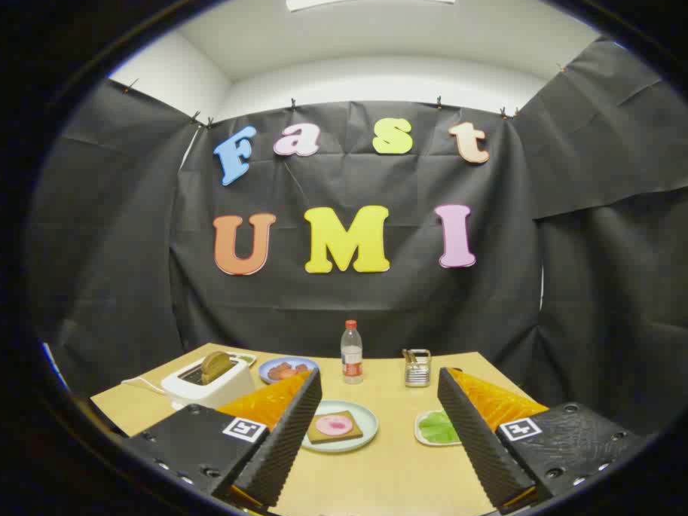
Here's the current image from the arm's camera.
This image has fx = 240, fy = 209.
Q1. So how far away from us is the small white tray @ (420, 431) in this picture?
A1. The depth is 14.2 in.

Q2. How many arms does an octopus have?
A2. An octopus has eight arms.

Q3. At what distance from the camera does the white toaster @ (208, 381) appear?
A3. Looks like 13.2 in.

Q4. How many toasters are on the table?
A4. There is one toaster.

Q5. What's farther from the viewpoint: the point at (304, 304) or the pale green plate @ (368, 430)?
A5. The point at (304, 304) is more distant.

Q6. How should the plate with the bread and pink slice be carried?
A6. Keep it level

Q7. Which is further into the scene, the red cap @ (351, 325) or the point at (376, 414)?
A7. Looks like the red cap @ (351, 325).

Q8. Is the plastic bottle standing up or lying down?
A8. Standing upright

